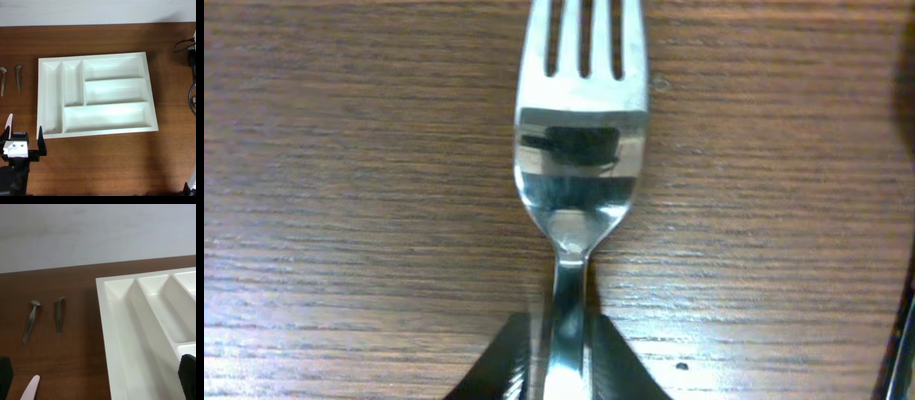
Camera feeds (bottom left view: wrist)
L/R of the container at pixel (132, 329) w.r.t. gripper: right
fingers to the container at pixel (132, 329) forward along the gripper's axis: 0.219 meters
